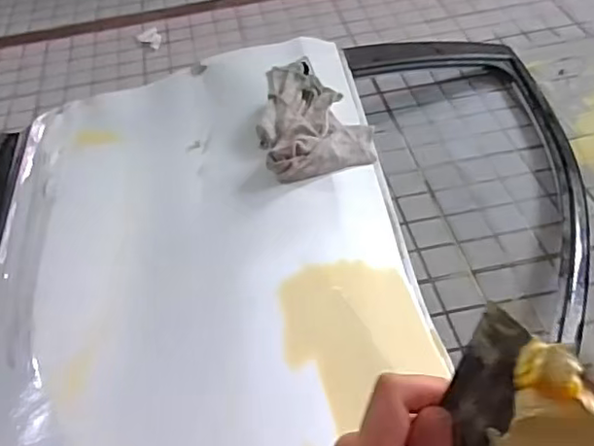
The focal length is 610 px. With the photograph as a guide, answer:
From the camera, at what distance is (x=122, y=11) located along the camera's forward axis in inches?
91.57

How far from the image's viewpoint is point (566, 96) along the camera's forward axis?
1.628m

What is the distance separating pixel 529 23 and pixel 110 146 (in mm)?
1369

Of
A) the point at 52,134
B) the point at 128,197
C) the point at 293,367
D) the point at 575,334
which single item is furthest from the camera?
the point at 52,134

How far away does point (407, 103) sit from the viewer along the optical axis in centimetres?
167.1

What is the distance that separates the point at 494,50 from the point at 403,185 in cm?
57.4

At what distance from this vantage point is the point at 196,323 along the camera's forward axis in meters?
0.978

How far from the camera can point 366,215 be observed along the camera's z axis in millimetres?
1109

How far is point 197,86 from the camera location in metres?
1.413

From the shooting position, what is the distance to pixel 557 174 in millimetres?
1373

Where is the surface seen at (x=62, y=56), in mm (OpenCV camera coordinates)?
(-802, -569, 2071)

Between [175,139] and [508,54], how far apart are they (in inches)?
38.97

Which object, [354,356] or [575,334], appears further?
[575,334]

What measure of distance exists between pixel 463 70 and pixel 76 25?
1460 mm

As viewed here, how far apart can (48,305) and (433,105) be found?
3.627ft

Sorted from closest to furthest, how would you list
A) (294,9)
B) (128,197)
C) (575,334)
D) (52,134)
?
1. (575,334)
2. (128,197)
3. (52,134)
4. (294,9)

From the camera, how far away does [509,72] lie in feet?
5.496

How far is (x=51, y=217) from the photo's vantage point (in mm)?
1199

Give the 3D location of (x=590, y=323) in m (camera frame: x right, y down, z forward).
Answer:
(0.530, 0.181, 1.114)

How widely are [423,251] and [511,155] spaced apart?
38.1 cm

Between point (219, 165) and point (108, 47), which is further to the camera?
point (108, 47)

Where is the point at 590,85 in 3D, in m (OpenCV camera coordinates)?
(0.787, -0.367, 1.652)

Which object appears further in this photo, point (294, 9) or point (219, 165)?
point (294, 9)
